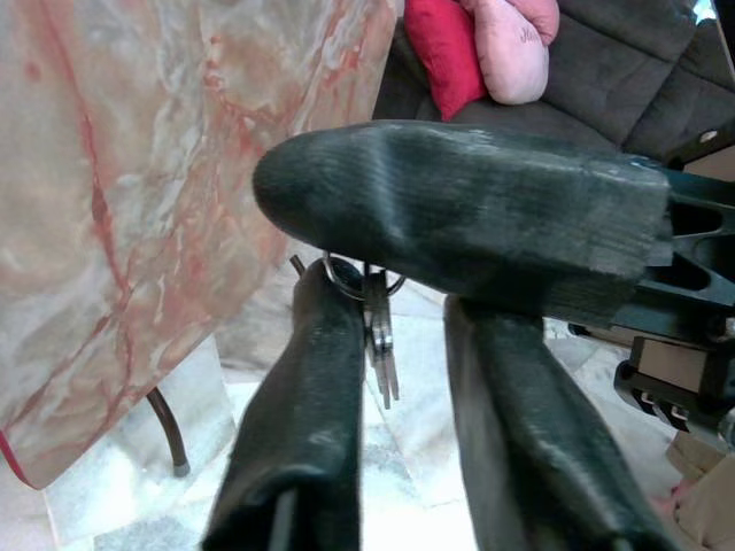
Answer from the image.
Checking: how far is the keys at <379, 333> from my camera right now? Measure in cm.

8.8

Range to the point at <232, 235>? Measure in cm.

66.0

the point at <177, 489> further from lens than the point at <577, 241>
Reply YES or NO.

YES

